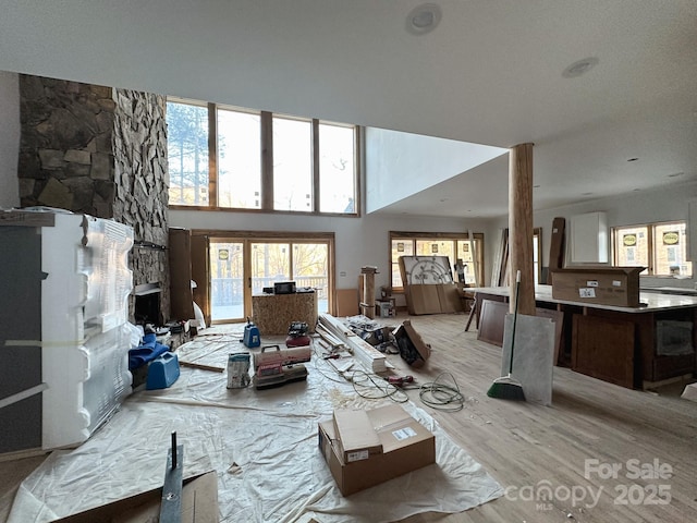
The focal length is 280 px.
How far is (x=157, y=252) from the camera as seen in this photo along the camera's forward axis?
4.62 m

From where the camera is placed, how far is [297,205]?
697 cm

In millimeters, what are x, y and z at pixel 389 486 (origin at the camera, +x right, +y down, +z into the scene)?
(244, 1342, 1669)

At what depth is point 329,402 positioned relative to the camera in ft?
8.64

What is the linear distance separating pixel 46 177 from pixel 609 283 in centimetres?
619

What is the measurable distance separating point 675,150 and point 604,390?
118 inches

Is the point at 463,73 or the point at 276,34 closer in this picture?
the point at 276,34

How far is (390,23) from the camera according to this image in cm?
151

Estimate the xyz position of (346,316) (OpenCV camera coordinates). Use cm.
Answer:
(-4, 138, 700)

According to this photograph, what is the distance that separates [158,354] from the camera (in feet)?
10.4

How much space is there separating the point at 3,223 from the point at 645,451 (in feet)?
15.4

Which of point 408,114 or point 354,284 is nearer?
point 408,114

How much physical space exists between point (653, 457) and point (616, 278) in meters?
1.74

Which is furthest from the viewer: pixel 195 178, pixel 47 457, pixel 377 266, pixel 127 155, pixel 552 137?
pixel 377 266

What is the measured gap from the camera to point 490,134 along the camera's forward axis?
2.89 m

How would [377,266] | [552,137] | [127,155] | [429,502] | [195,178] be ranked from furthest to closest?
[377,266] > [195,178] > [127,155] > [552,137] > [429,502]

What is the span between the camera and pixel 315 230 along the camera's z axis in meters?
6.97

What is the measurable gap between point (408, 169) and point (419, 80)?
3412 millimetres

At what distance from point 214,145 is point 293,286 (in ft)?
12.7

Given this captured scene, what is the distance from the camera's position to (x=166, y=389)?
290cm

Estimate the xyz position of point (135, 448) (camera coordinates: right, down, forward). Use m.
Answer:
(-1.52, 1.34, 2.00)

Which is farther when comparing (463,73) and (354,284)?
(354,284)

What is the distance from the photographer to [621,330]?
298 cm
